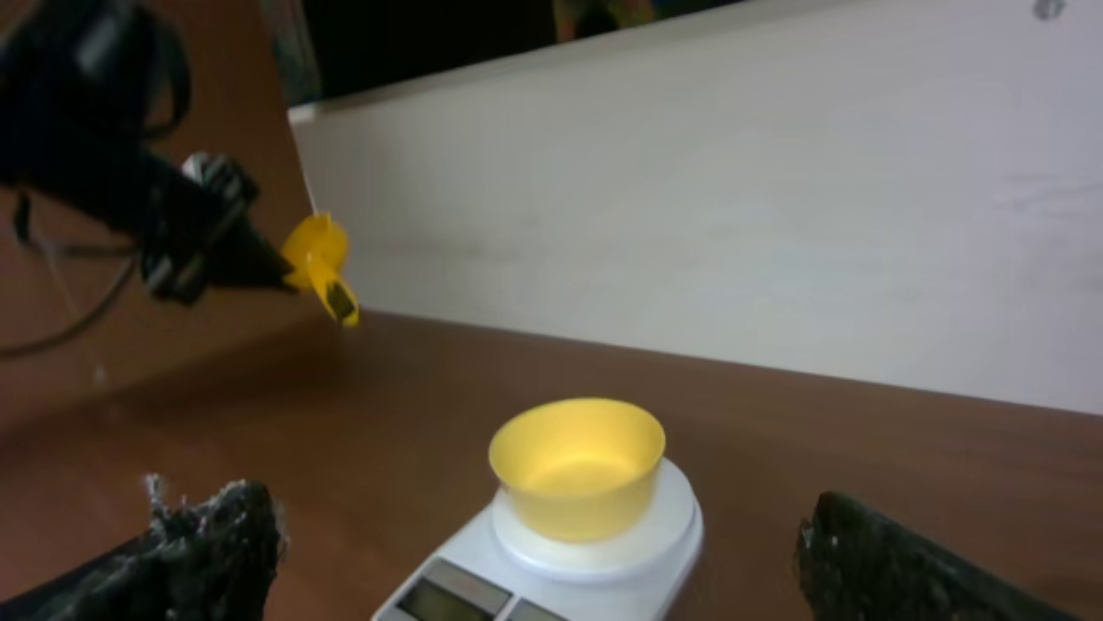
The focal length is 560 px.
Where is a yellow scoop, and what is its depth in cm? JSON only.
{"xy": [316, 247], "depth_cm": 44.3}
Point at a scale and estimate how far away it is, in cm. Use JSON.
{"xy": [504, 575], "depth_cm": 35.4}
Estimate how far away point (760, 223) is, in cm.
60.0
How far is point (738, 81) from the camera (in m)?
0.570
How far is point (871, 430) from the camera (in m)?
0.501
